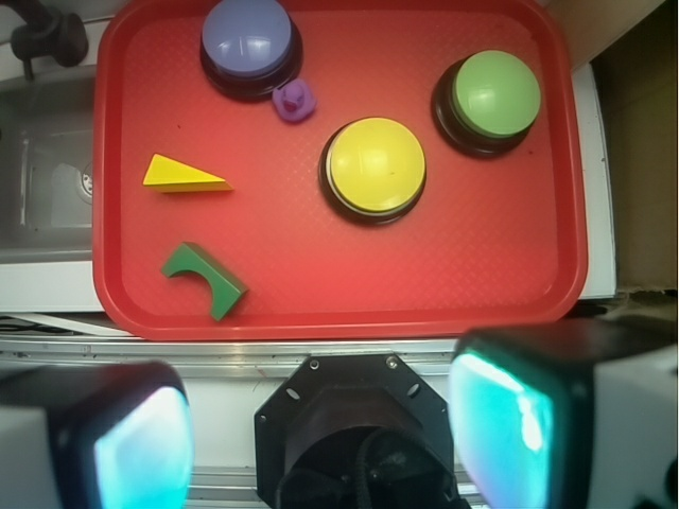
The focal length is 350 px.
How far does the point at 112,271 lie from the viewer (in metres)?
0.281

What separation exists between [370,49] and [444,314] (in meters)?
0.234

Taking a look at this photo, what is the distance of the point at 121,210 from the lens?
289mm

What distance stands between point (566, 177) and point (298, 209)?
22.9cm

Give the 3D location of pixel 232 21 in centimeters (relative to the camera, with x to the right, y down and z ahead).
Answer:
(-6.8, -18.2, 25.6)

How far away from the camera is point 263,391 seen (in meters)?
0.285

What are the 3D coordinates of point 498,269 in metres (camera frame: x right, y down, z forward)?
(0.147, 0.009, 0.289)

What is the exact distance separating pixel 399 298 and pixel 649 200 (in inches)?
8.95

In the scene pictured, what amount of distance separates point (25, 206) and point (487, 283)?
1.393 ft

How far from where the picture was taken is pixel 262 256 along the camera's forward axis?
0.944 ft

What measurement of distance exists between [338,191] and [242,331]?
135 millimetres

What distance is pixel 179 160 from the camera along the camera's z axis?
0.290m

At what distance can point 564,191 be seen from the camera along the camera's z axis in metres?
0.287

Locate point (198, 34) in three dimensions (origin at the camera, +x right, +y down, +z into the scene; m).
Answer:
(-0.108, -0.198, 0.294)

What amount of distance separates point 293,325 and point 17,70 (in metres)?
0.351

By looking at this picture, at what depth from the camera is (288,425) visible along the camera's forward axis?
267 mm

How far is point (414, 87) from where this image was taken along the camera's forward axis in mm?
295

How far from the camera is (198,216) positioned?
28.8 centimetres
